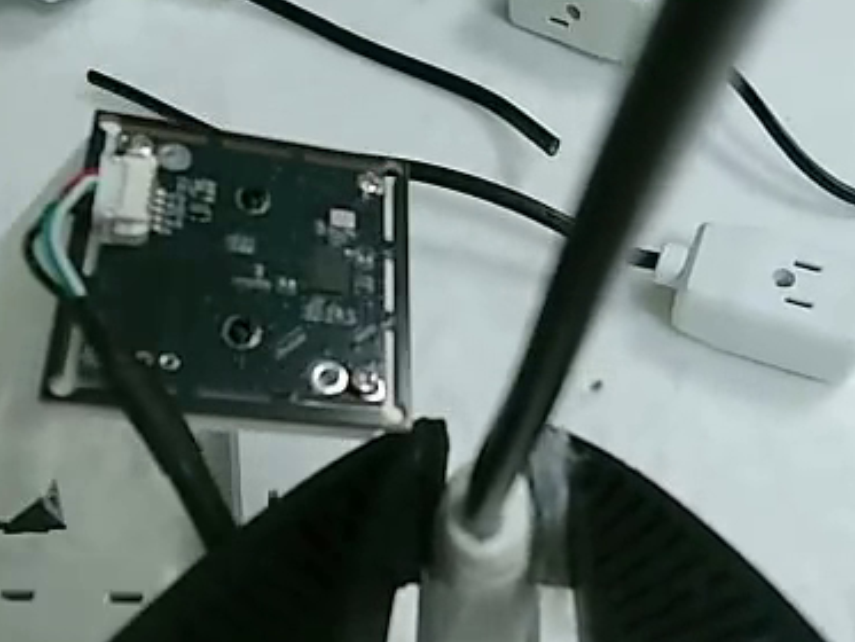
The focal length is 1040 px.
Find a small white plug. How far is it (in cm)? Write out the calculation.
Location: (473, 608)
Endpoints: (422, 577), (536, 581)
Size in the image = √((536 - 422)² + (581 - 577)²) = 114 px
Real size ≈ 1.4 cm
Distance = focal length × real size / size in the image = 1040 × 1.4 / 114 = 12.8 cm
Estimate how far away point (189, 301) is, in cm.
15.7
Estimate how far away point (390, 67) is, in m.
0.329
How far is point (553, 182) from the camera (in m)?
0.304
